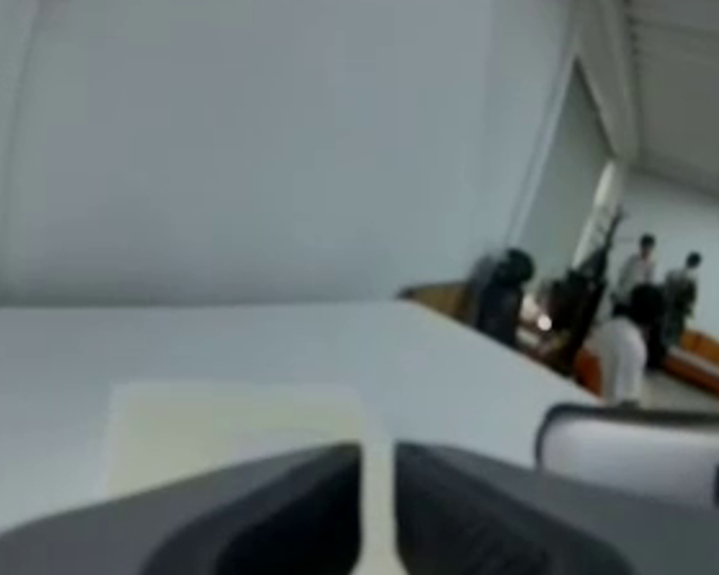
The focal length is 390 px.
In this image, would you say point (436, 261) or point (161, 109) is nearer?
point (161, 109)

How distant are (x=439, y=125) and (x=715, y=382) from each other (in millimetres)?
4674

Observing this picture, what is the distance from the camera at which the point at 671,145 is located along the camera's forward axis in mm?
3334

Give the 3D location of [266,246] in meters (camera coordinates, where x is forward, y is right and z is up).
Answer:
(0.781, -0.191, 0.083)

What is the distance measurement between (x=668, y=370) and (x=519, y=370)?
4.395m

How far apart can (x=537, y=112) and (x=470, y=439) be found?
64.18 inches

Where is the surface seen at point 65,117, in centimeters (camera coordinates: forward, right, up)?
(43.4, -40.8, 22.3)

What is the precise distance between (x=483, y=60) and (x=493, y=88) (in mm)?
146

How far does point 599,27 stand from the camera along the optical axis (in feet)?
5.872

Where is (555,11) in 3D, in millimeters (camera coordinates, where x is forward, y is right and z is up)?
(1351, 870, 1226)

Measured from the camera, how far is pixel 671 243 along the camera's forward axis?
383.5cm

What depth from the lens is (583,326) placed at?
9.488 feet

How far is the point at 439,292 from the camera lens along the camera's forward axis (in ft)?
4.754

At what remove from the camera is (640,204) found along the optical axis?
398.2 centimetres

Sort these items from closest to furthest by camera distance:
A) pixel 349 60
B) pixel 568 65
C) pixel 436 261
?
pixel 349 60 → pixel 436 261 → pixel 568 65

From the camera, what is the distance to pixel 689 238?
12.190 feet

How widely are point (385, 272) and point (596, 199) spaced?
3980 millimetres

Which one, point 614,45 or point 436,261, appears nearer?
point 436,261

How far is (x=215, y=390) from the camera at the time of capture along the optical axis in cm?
36.1

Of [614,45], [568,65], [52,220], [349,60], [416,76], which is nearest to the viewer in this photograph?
[52,220]

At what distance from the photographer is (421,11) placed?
807 millimetres

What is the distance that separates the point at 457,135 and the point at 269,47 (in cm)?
71.7

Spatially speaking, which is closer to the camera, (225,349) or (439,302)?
(225,349)
